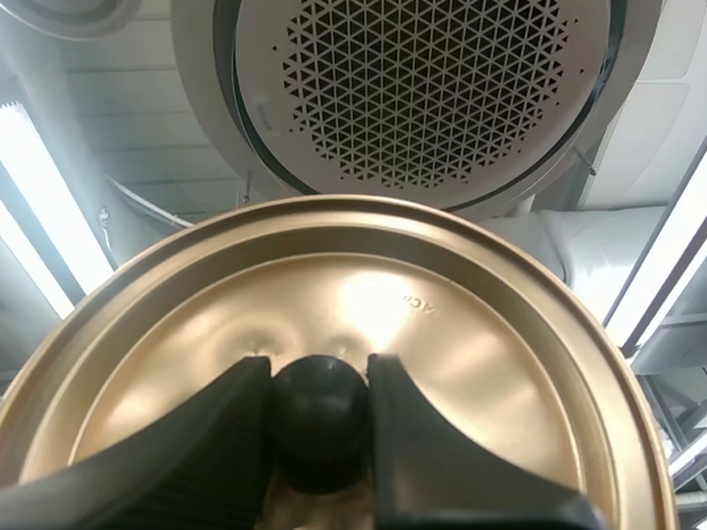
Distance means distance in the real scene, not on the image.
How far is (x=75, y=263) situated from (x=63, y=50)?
2.600 feet

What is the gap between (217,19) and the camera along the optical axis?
0.92 meters

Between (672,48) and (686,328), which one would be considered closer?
(672,48)

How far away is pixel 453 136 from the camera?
3.621 feet

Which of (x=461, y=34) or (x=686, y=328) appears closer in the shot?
(x=461, y=34)

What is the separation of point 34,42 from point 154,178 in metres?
0.97

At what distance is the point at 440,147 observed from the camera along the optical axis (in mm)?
1124

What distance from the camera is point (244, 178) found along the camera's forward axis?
46.74 inches

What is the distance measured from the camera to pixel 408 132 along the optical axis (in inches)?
43.01

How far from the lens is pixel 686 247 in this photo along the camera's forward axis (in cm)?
150.3

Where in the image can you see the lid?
(482, 345)

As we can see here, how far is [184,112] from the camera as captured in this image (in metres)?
1.92

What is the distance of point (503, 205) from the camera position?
128.7cm

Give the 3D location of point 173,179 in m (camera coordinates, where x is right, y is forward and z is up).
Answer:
(-0.726, 2.113, 0.346)

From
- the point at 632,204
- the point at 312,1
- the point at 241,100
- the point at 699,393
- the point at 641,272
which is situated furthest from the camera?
the point at 699,393

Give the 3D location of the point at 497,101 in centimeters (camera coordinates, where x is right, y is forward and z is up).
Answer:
(29.8, 104.2, 33.9)

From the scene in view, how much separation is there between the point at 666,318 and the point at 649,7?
142.3 centimetres

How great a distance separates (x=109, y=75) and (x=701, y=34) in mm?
1860
